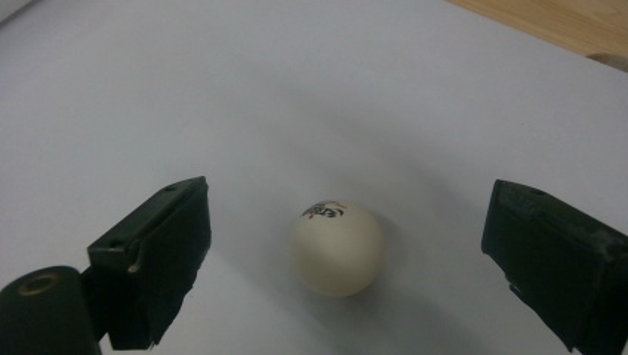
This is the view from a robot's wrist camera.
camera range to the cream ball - 12.1 cm
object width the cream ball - 3.7 cm
